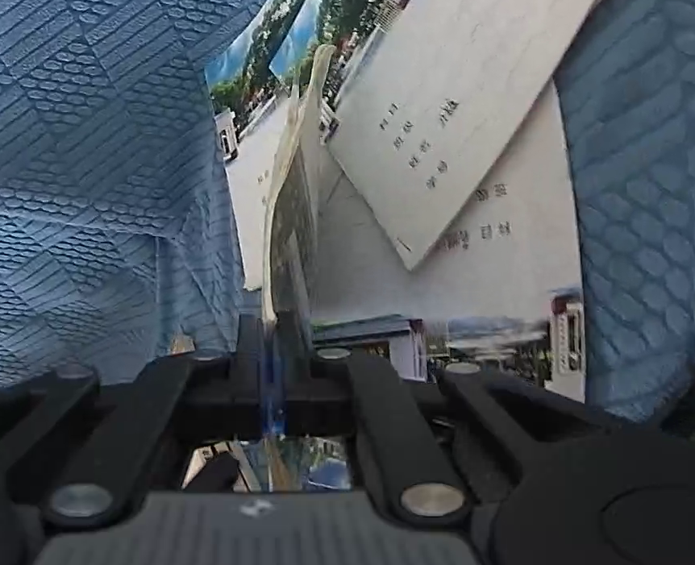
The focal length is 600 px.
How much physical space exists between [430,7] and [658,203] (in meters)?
0.151

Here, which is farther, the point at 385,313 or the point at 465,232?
the point at 385,313

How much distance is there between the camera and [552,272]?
22.2 cm

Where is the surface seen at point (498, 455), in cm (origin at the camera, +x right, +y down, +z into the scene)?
(2.0, 2.3, 7.5)

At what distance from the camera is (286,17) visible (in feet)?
1.251

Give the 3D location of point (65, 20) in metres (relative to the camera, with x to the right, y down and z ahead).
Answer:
(-0.199, -0.185, 0.365)

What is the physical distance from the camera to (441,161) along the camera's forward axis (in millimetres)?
261

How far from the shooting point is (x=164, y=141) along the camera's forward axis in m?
0.467

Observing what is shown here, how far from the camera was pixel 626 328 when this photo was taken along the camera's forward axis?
0.199 metres

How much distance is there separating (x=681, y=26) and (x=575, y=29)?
45 mm

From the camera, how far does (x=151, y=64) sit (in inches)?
16.81

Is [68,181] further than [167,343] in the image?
No

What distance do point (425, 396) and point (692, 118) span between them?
15.3cm

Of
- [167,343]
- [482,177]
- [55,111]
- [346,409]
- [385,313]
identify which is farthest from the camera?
[167,343]

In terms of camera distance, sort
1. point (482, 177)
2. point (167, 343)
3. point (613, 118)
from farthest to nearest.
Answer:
point (167, 343)
point (482, 177)
point (613, 118)

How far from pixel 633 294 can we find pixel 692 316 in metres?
0.025

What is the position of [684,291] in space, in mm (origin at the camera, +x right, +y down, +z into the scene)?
(115, 7, 182)

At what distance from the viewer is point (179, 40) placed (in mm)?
424

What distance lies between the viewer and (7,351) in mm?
581

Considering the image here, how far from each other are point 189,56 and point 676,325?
0.400 metres

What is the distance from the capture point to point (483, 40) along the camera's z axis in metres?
0.245

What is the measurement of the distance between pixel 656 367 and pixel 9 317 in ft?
1.900

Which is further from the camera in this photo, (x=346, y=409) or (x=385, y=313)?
(x=385, y=313)
